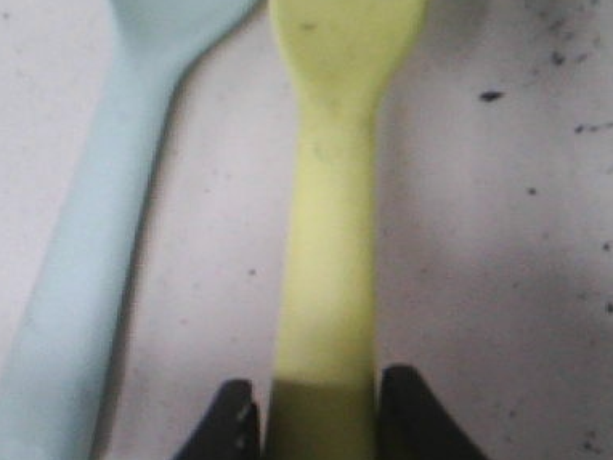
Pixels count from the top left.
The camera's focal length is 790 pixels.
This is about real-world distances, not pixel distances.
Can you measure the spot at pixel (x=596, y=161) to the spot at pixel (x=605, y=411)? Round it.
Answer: about 0.05m
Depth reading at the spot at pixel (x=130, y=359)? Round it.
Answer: about 0.15m
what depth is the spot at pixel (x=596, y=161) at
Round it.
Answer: about 0.15m
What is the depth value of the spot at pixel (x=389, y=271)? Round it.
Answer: about 0.15m
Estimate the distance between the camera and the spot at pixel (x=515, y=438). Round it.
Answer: about 0.15m
